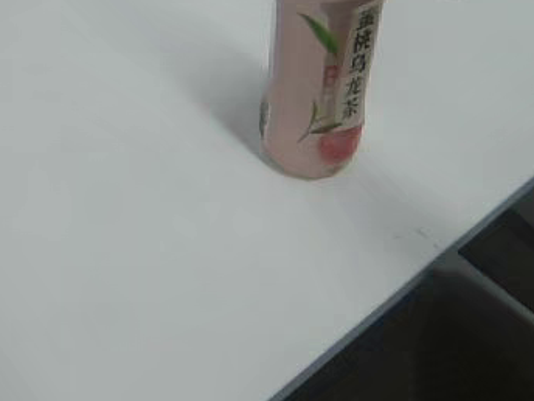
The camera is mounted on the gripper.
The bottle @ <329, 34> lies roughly 295 millimetres from the fingertips.
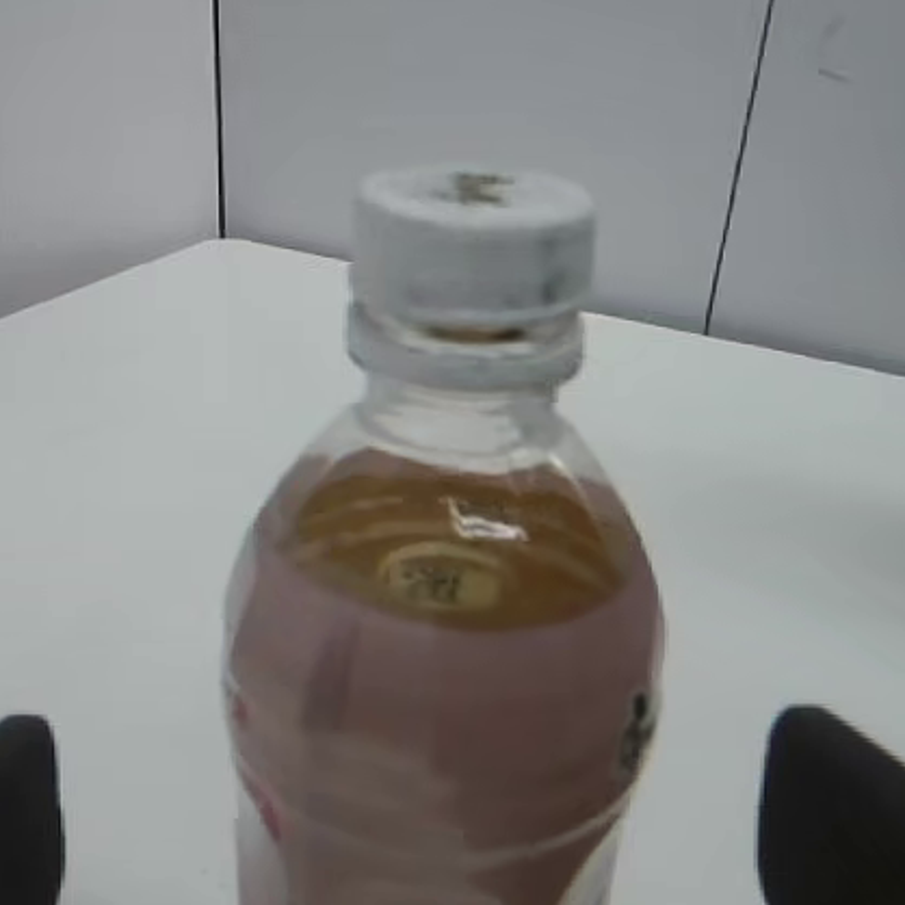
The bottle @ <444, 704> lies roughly 10 millimetres from the fingertips.
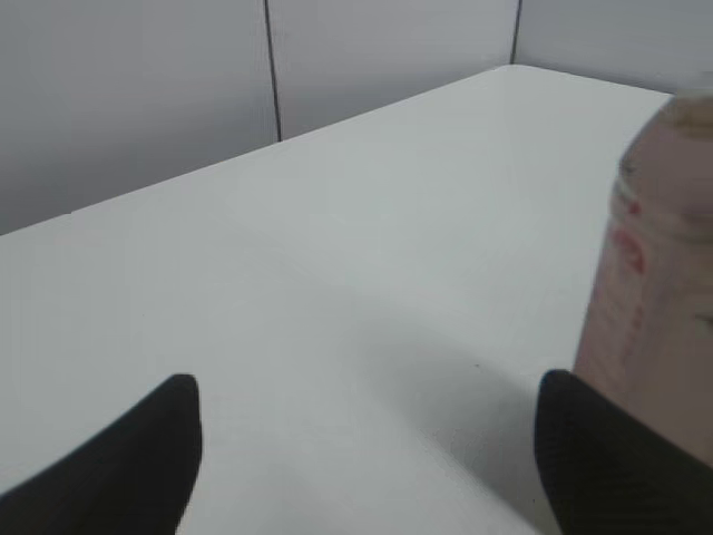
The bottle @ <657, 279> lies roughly 89 millimetres from the fingertips.
